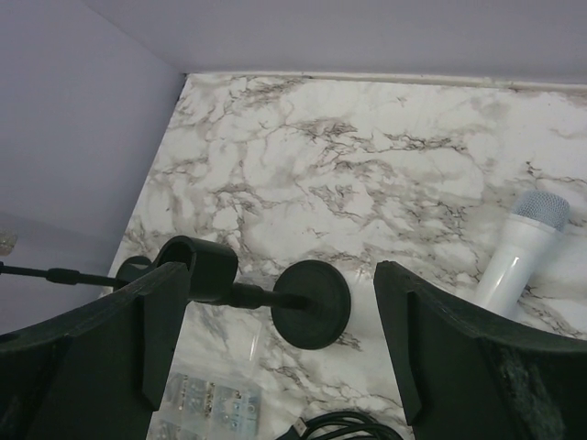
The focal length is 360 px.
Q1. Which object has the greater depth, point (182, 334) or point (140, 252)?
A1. point (140, 252)

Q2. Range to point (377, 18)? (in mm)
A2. 391

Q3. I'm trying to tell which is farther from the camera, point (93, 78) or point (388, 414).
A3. point (93, 78)

